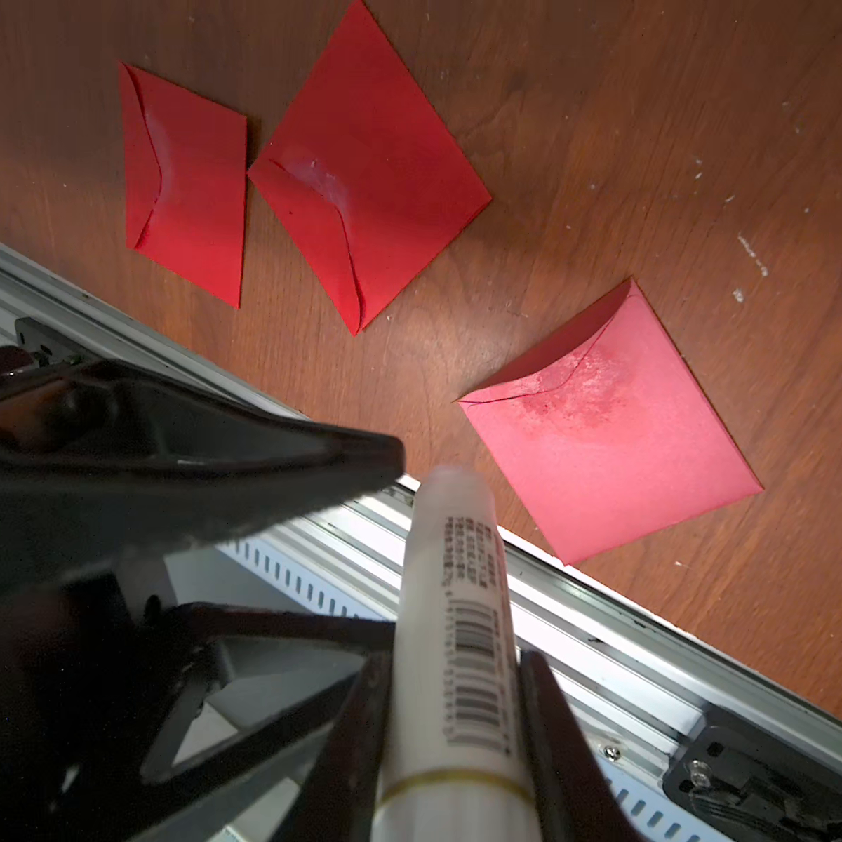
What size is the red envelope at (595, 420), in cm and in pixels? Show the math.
Real span ≈ 10.6 cm
Opposite edges: (544, 339), (663, 528)
Apparent span = √((663 − 544)² + (528 − 339)²) = 223 px
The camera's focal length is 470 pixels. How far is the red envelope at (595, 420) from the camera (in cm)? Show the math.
Depth = focal length × real span / apparent span = 470 × 10.6 / 223 = 22.3 cm
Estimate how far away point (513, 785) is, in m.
0.07
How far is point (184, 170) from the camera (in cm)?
28.5
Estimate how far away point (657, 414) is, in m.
0.22
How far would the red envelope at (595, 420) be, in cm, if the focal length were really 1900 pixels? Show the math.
Depth = focal length × real span / apparent span = 1900 × 10.6 / 223 = 90.3 cm
